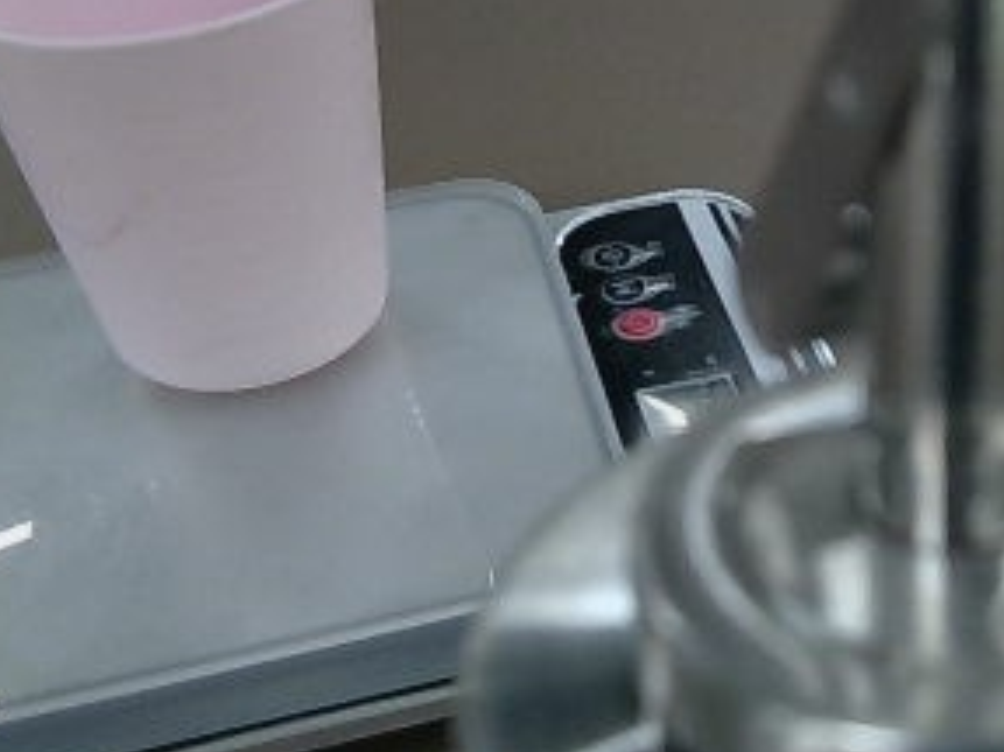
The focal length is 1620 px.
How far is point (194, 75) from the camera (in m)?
0.274
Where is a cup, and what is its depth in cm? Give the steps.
Location: (166, 40)
Opposite edges: (14, 152), (380, 121)
Apparent size = √((380 - 14)² + (152 - 121)²) = 367 px
Actual size ≈ 6.5 cm
Depth = focal length · actual size / apparent size = 1620 · 6.5 / 367 = 28.7 cm
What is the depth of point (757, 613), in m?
0.117
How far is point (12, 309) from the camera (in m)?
0.357
